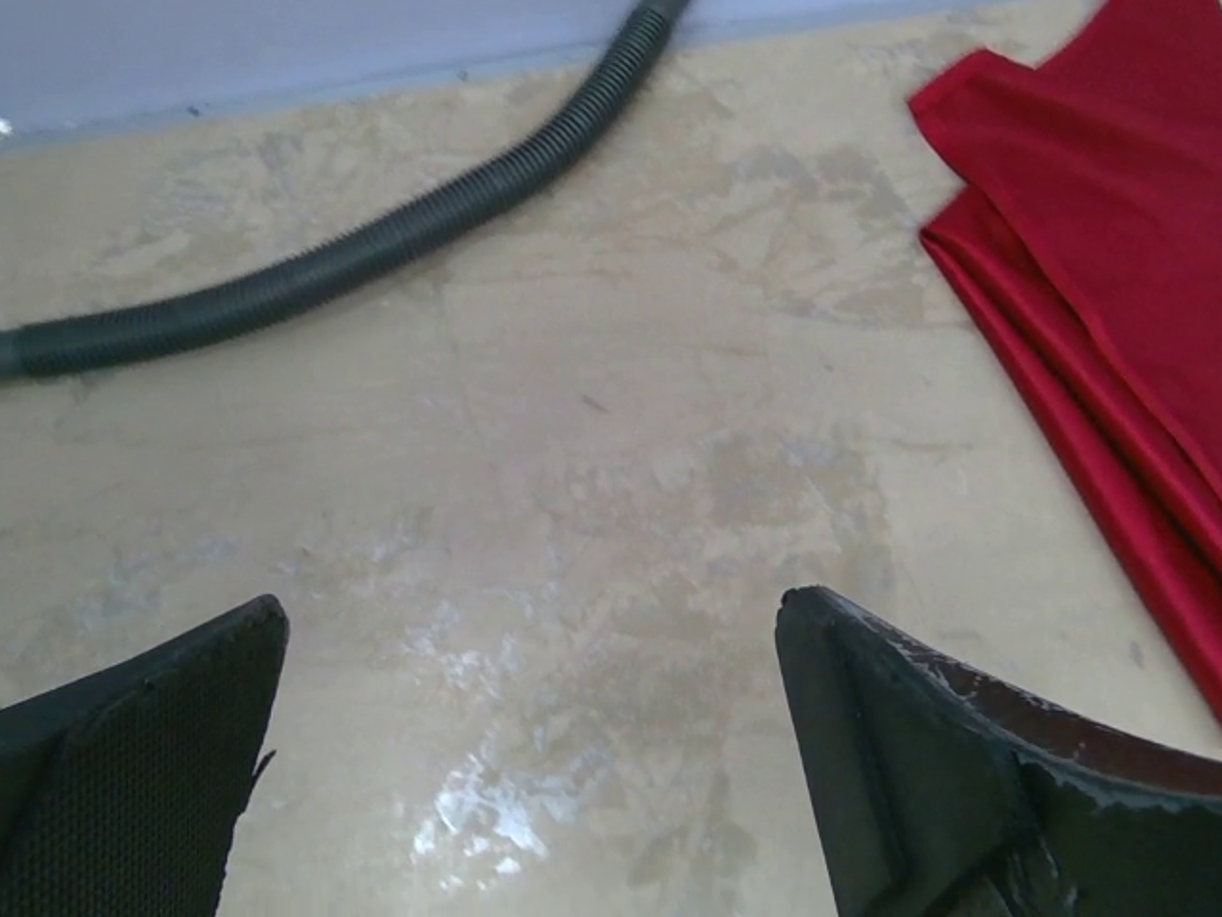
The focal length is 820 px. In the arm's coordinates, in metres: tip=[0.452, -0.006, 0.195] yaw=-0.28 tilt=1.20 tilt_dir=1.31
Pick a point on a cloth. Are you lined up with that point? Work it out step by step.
Cloth: pixel (1161, 272)
Going straight down, the gripper lands at: (576, 698)
Error right in the picture ≈ 0.264 m
Error up in the picture ≈ 0.186 m
Picture right, in the arm's axes = (cos(yaw), sin(yaw)) = (cos(-0.28), sin(-0.28)) = (0.961, -0.276)
Picture up, in the arm's axes = (-sin(yaw), cos(yaw)) = (0.276, 0.961)
Move = error right * picture right + error up * picture up = 0.264 * (0.961, -0.276) + 0.186 * (0.276, 0.961) = (0.305, 0.106) m
Target = tip + move = (0.452, -0.006) + (0.305, 0.106) = (0.757, 0.100) m
Distance to move = sqrt(0.305^2 + 0.106^2) = 0.323 m
Lined up (within 0.02 m)? 0.323 >= 0.02, so no
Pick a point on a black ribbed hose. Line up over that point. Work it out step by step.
Black ribbed hose: pixel (155, 329)
Going straight down, the gripper lands at: (576, 698)
Error right in the picture ≈ -0.180 m
Error up in the picture ≈ 0.148 m
Picture right, in the arm's axes = (cos(yaw), sin(yaw)) = (cos(-0.28), sin(-0.28)) = (0.961, -0.276)
Picture up, in the arm's axes = (-sin(yaw), cos(yaw)) = (0.276, 0.961)
Move = error right * picture right + error up * picture up = -0.180 * (0.961, -0.276) + 0.148 * (0.276, 0.961) = (-0.132, 0.192) m
Target = tip + move = (0.452, -0.006) + (-0.132, 0.192) = (0.320, 0.186) m
Distance to move = sqrt((-0.132)^2 + 0.192^2) = 0.233 m
Lined up to begin with (within 0.02 m)? 0.233 >= 0.02, so no
